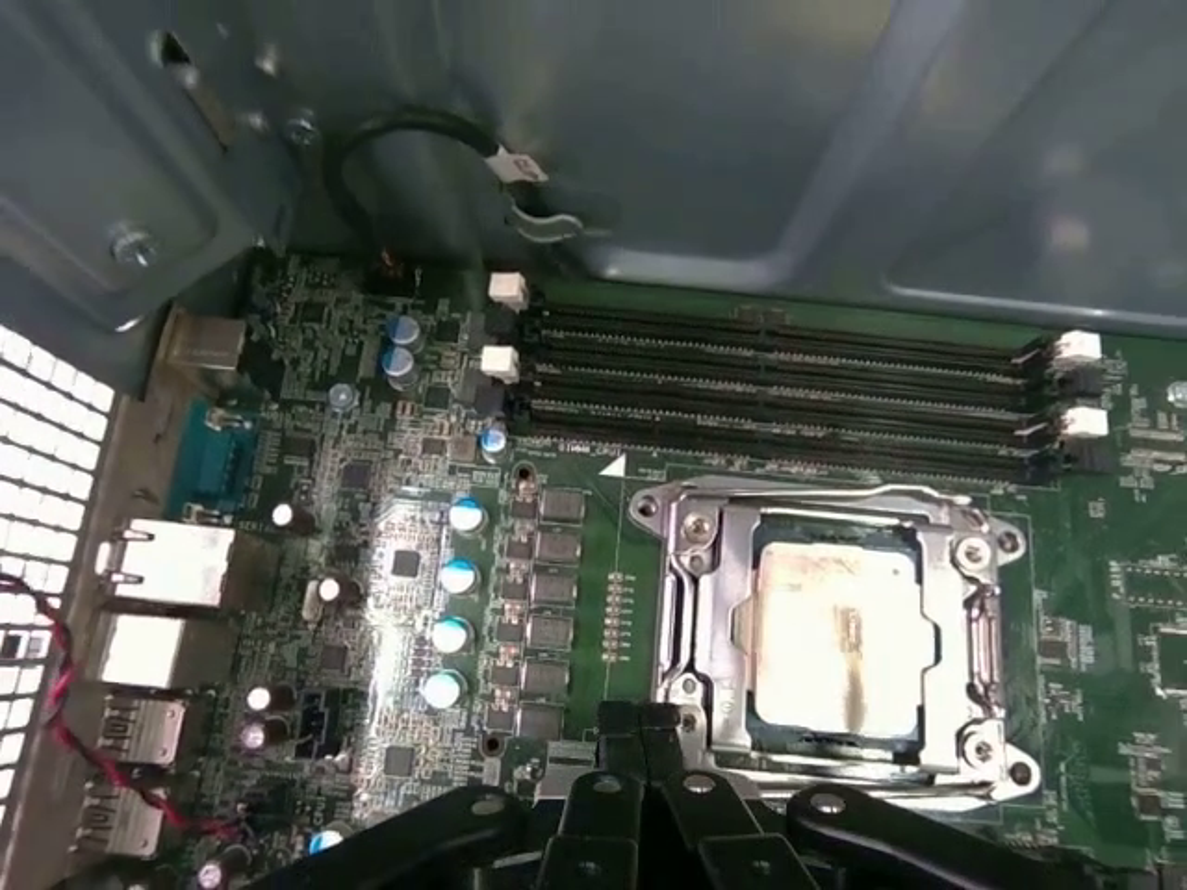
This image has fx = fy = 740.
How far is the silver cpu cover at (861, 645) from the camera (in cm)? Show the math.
Actual size ≈ 8.4 cm
Opposite edges: (658, 635), (1001, 652)
Size in the image = √((1001 - 658)² + (652 - 635)²) = 343 px
Depth = focal length × actual size / size in the image = 740 × 8.4 / 343 = 18.1 cm
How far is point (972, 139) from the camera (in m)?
0.142
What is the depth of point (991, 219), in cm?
16.5
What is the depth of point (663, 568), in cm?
18.2
